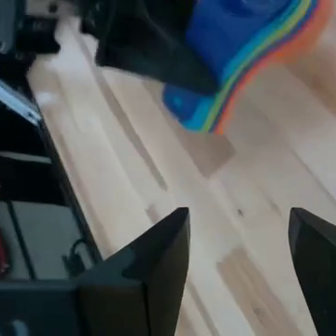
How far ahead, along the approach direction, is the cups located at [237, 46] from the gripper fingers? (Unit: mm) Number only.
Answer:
100
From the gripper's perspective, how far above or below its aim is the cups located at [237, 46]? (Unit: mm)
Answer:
62 up
